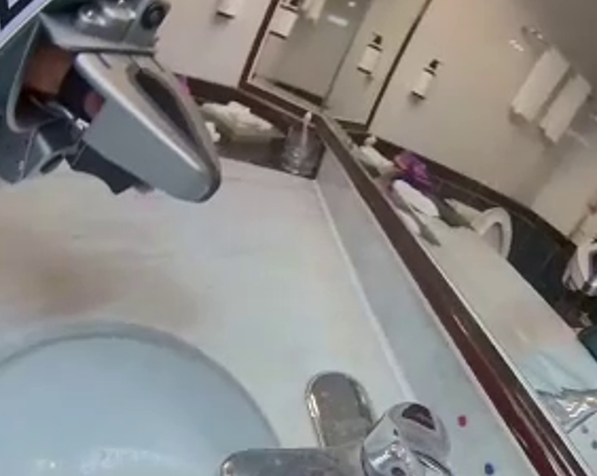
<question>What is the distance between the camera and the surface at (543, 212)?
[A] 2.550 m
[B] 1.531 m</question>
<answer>[B]</answer>
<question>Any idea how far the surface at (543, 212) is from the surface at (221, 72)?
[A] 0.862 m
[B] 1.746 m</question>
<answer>[B]</answer>
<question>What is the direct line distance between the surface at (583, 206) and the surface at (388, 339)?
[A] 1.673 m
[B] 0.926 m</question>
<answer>[A]</answer>
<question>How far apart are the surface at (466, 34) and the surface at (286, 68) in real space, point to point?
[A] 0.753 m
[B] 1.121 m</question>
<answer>[A]</answer>
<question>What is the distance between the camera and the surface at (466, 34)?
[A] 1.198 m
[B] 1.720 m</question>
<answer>[A]</answer>
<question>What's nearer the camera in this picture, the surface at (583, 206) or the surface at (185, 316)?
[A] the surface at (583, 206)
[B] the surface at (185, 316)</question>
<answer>[B]</answer>
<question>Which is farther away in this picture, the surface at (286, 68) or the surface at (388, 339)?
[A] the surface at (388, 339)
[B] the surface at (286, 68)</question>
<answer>[B]</answer>
